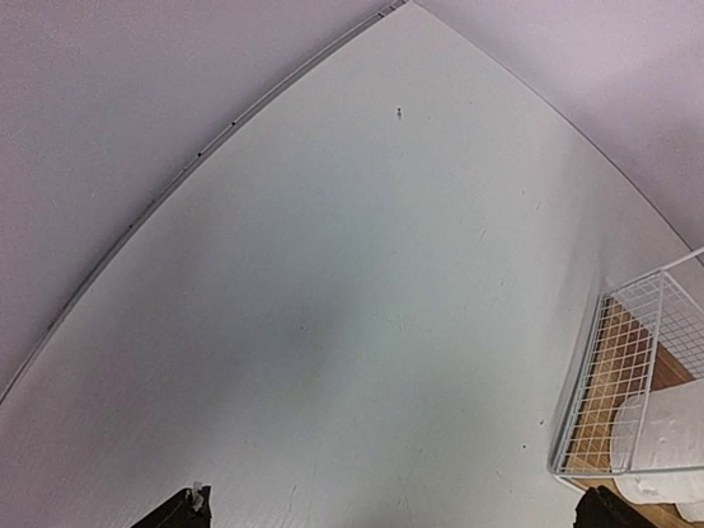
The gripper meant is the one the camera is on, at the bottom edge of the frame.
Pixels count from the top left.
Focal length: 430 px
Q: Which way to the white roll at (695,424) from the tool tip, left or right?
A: right
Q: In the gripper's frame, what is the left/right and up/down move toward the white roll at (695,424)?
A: right: 9.1 inches / down: 4.5 inches
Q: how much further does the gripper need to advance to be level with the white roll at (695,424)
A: approx. 5.4 inches
